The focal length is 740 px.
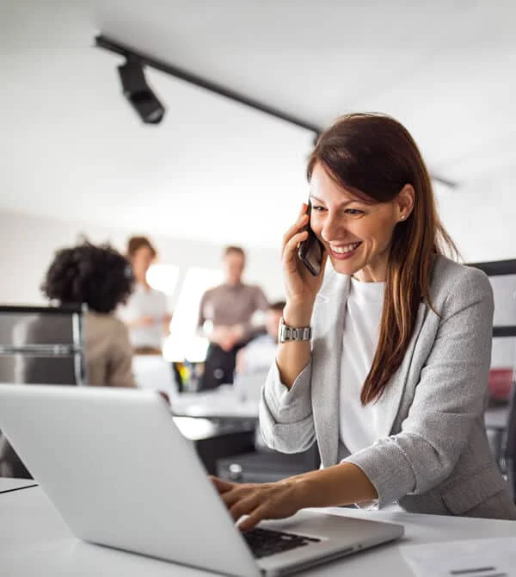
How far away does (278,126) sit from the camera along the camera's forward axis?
7047mm

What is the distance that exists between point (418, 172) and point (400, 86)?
4814 mm

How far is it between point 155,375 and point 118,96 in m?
2.58

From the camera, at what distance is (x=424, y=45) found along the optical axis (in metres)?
4.96

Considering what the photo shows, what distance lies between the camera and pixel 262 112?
6336 millimetres

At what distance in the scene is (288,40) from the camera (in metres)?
4.80

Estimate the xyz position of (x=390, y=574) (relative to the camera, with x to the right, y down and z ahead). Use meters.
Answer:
(0.13, 0.28, 0.72)

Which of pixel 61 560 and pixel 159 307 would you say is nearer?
pixel 61 560

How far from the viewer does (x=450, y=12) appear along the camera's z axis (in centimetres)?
446

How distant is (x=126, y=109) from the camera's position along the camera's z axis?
6.24m

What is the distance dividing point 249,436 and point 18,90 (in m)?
3.65

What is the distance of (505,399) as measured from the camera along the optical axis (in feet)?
9.45

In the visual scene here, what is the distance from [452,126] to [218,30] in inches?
116

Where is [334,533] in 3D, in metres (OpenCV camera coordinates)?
(0.09, 0.27, 0.83)

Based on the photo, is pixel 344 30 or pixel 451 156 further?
pixel 451 156

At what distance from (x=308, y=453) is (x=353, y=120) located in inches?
70.8

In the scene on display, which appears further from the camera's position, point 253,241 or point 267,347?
point 253,241

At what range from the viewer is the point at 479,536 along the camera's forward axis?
2.84 feet

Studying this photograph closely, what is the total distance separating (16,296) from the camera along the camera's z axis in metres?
9.58

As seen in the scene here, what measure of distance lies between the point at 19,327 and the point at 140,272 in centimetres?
293

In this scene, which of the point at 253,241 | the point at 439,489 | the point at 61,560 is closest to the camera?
the point at 61,560

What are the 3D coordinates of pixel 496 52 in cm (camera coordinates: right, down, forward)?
(166, -163, 516)

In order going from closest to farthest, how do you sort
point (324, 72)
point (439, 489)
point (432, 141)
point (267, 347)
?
point (439, 489) < point (267, 347) < point (324, 72) < point (432, 141)
